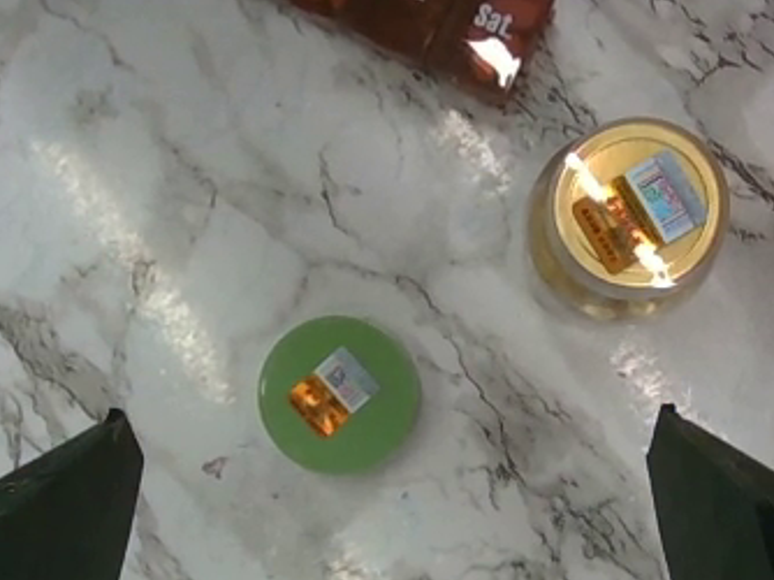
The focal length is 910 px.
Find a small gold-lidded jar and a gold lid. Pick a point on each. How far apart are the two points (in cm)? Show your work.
Small gold-lidded jar: at (631, 205), depth: about 19.9 cm
Gold lid: at (589, 175), depth: about 20.1 cm
Offset across the image: about 1.1 cm
Depth offset = 20.1 - 19.9 = 0.2 cm
Straight-line distance = sqrt(offset across the image^2 + depth offset^2) = sqrt(1.1^2 + 0.2^2) = 1.1 cm
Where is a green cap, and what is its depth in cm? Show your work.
Pixel: (337, 390)
Edge pixels: (260, 394), (418, 394)
Apparent size = 418 - 260 = 158 px
Actual size: about 5.0 cm
Depth = focal length * actual size / apparent size = 910 * 5.0 / 158 = 28.8 cm
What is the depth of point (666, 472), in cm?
14.1
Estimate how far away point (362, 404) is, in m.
0.282
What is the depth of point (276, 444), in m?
0.285
